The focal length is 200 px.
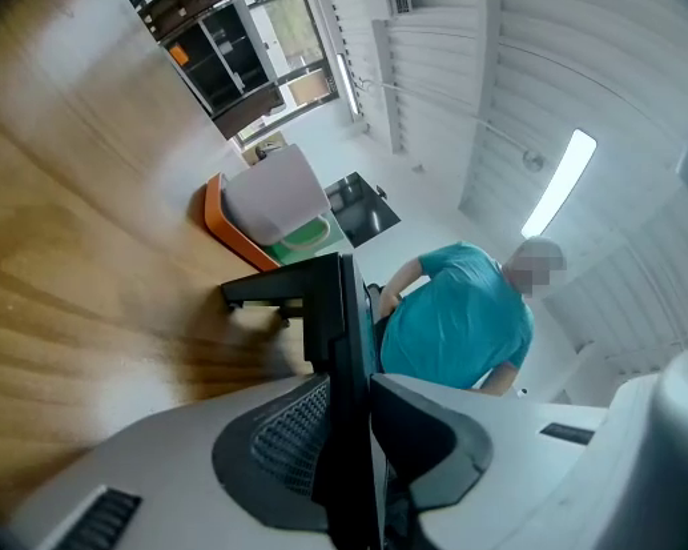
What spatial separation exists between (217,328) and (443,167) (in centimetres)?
351.3

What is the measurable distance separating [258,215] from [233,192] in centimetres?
3.7

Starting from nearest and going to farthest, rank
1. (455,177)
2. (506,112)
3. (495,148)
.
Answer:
(506,112) → (495,148) → (455,177)

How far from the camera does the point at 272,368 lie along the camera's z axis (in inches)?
6.27

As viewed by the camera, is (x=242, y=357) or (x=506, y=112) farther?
(x=506, y=112)

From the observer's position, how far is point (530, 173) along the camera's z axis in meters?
1.470

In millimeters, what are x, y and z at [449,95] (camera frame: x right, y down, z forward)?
(1253, -2180, 1724)

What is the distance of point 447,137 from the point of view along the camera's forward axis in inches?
87.96

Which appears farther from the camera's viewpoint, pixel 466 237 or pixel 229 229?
pixel 466 237

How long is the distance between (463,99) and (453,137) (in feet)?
1.910

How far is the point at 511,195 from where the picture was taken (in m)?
1.869

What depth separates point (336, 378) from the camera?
0.101 metres

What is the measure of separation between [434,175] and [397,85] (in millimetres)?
1611

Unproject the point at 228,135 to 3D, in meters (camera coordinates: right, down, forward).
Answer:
(-1.031, -1.213, 1.405)

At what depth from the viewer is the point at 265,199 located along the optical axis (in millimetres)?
196

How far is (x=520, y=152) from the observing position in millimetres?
1428

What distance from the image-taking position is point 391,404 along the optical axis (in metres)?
0.080
